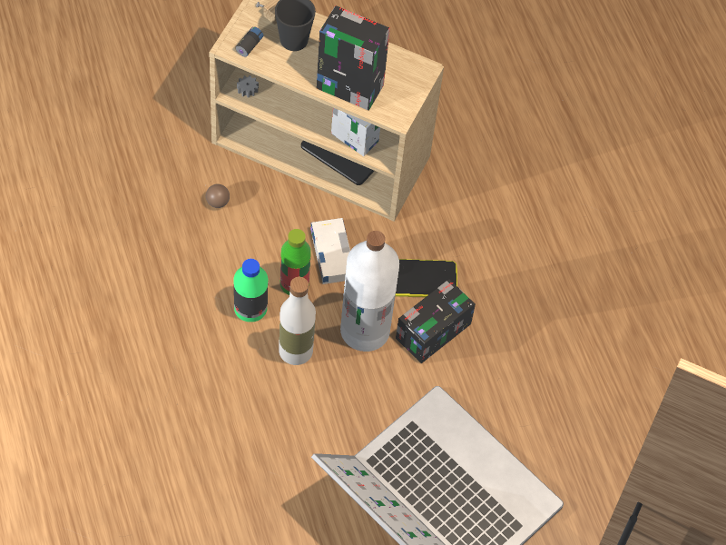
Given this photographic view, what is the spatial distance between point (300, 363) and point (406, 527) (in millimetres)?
397

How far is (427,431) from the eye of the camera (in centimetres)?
318.5

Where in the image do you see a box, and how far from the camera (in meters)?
(330, 249), 3.340 meters

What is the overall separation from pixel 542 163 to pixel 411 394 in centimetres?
55.2

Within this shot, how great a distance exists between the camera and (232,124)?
348.4cm

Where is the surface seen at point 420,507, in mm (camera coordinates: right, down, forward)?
(96, 393, 3113)

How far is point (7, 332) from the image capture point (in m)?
3.25

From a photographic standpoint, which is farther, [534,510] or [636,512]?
[534,510]

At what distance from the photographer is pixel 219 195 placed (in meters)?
3.37

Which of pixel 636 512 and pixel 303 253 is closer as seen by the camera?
pixel 636 512

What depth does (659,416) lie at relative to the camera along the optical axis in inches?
94.77

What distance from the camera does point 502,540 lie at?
3091 millimetres

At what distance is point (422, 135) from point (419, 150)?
0.137 ft

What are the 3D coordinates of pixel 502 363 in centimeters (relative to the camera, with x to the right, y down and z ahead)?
(24.5, 16.1, 327.3)

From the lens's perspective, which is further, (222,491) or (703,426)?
(222,491)

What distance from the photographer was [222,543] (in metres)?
3.08

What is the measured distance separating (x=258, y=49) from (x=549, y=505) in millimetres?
931

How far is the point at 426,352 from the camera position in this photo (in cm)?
324.2
